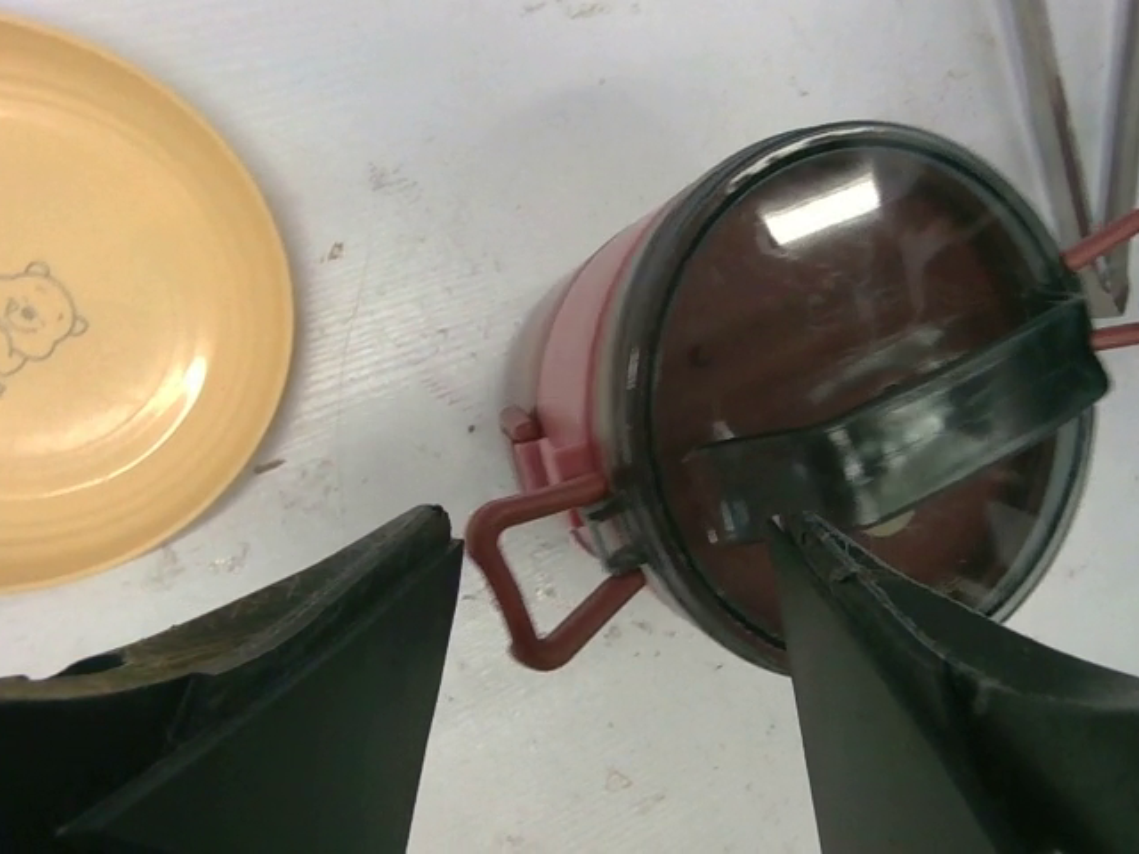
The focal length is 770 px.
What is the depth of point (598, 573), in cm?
36.3
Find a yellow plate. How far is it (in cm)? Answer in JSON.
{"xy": [93, 303], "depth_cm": 29.0}
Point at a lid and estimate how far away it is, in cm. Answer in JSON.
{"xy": [864, 265], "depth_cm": 19.2}
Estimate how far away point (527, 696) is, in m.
0.355
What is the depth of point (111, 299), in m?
0.291
